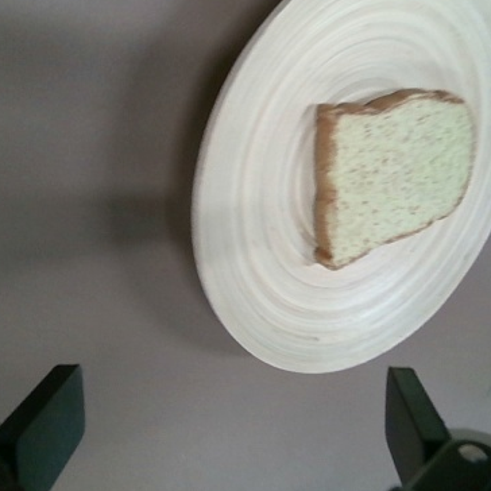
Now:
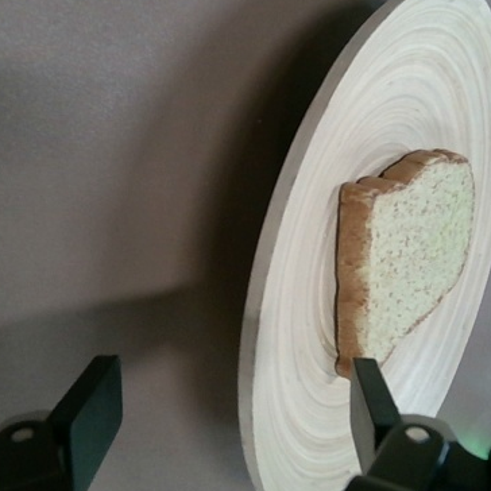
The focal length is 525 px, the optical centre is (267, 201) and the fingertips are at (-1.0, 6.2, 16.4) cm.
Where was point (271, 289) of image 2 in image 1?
[225, 166]
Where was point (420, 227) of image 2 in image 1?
[401, 152]
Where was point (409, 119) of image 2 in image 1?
[399, 59]
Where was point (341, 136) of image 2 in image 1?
[310, 63]
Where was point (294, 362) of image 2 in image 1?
[264, 233]
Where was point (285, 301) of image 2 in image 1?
[250, 182]
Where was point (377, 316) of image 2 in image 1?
[347, 216]
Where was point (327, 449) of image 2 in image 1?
[297, 314]
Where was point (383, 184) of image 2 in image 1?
[357, 108]
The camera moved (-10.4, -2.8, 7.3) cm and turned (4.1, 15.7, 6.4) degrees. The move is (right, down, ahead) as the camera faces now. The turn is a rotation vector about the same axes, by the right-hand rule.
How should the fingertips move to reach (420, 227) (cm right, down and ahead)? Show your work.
Match in image 1: (401, 152)
Lens distortion: small
Without the rotation = (401, 152) rotated by (-4.1, -15.7, -6.4) degrees = (250, 185)
Shift in x = 250 - 420 = -170 px
Pixels from centre = 250 - 267 = -17 px
Depth = (focal length · move right - pixels from centre · move ahead) / shift = (525 · (-10.4) - (-17) · 7.3) / (-170) = (-5460 - (-124.1)) / (-170) = -5335.9 / (-170) = 31.4 cm
Right of the camera = (x - centre x) · depth / focal length = (420 - 267) · 31.4 / 525 = 9.2 cm
Down from the camera = (y - centre y) · depth / focal length = (227 - 201) · 31.4 / 525 = 1.6 cm
From the fingertips = (right, down, depth) - fingertips = (9.2, 1.6, 31.4) - (-1.0, 6.2, 16.4) = (10.2, -4.6, 15.0) cm
Would the fingertips close on that exact spot? no
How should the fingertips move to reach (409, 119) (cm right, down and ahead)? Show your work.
Match in image 1: (399, 59)
Lens distortion: small
Without the rotation = (399, 59) rotated by (-4.1, -15.7, -6.4) degrees = (238, 97)
Shift in x = 238 - 409 = -171 px
Pixels from centre = 238 - 267 = -29 px
Depth = (focal length · move right - pixels from centre · move ahead) / shift = (525 · (-10.4) - (-29) · 7.3) / (-171) = (-5460 - (-211.7)) / (-171) = -5248.3 / (-171) = 30.7 cm
Right of the camera = (x - centre x) · depth / focal length = (409 - 267) · 30.7 / 525 = 8.3 cm
Down from the camera = (y - centre y) · depth / focal length = (119 - 201) · 30.7 / 525 = -4.8 cm
From the fingertips = (right, down, depth) - fingertips = (8.3, -4.8, 30.7) - (-1.0, 6.2, 16.4) = (9.3, -11.0, 14.3) cm
Would the fingertips close on that exact spot? no
